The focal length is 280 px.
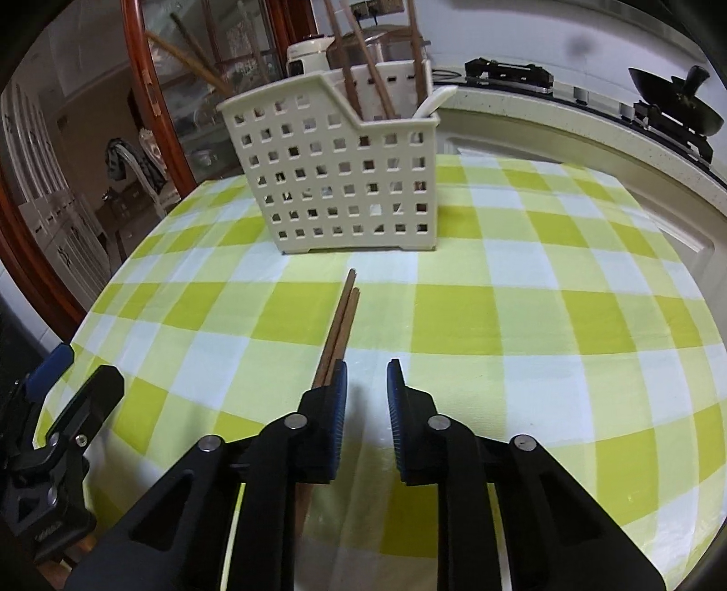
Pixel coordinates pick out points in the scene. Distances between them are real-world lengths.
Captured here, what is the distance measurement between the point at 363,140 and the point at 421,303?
0.116 meters

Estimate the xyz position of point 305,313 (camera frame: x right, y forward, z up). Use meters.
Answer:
(-0.043, 0.198, -0.009)

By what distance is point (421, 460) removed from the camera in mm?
68

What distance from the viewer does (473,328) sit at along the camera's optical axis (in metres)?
0.169

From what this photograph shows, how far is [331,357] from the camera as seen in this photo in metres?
0.169

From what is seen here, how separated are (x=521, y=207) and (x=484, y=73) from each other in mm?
512

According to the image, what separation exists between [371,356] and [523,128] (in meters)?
0.466

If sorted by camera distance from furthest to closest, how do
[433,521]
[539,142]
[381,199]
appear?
[539,142] → [381,199] → [433,521]

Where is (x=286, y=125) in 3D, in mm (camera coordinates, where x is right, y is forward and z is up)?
(-54, 157, 118)

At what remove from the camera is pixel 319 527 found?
103 millimetres

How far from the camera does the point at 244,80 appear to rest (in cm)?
90.4

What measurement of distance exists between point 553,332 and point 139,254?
21.07 inches

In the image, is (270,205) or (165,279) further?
(165,279)

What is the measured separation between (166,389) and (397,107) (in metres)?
0.296

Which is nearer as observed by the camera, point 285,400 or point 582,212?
point 285,400

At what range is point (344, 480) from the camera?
0.390 feet

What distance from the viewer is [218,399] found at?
0.523ft

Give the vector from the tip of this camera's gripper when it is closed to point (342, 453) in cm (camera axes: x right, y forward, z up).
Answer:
(-1.3, 0.0, -4.2)

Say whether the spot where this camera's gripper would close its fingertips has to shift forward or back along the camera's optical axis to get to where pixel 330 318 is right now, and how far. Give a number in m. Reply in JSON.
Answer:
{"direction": "forward", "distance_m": 0.063}

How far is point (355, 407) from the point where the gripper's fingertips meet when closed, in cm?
2.9

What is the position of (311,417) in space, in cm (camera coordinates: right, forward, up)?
(-1.7, 8.4, -3.8)

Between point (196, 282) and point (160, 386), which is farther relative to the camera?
point (196, 282)

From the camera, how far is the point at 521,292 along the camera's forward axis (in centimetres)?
18.1

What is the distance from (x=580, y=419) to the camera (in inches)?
4.45

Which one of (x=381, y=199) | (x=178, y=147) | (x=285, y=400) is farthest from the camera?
(x=178, y=147)

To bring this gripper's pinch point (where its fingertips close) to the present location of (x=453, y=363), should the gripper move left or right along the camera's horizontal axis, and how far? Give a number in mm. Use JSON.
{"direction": "right", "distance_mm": 50}

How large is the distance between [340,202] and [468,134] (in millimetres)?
409
